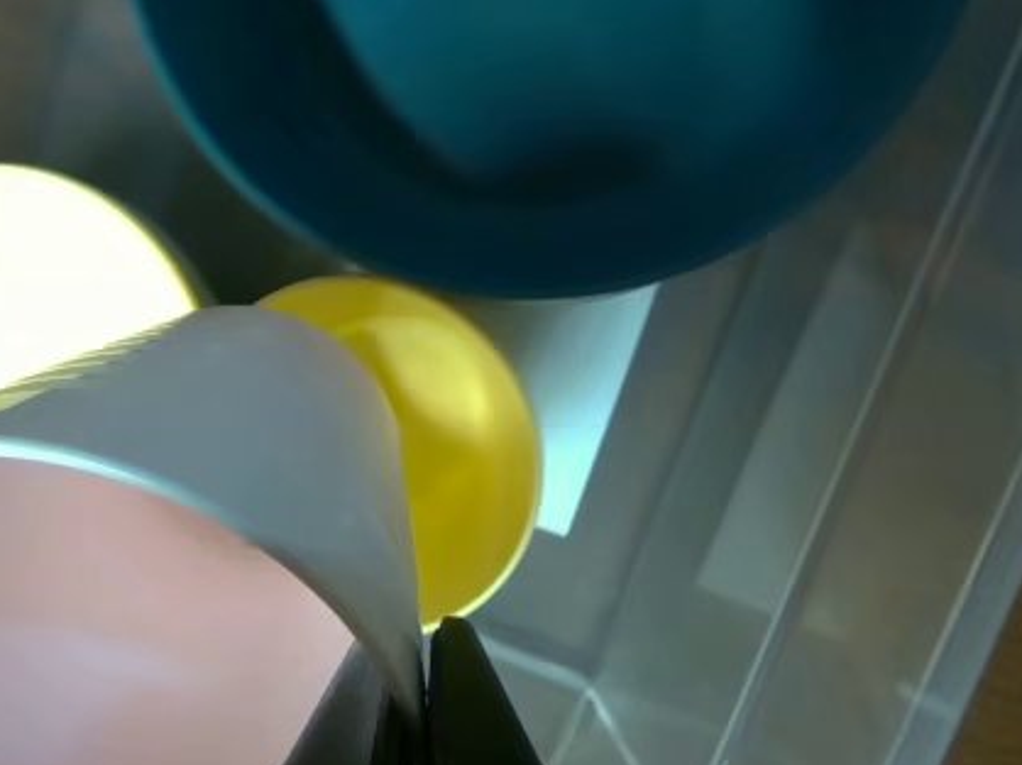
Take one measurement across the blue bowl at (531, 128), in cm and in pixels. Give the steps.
Actual size ~ 14.1 cm
Edges: (191, 128), (886, 128)
Size in the image = 886 - 191 = 695 px
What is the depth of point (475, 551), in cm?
18.9
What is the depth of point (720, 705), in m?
0.25
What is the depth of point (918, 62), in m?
0.15
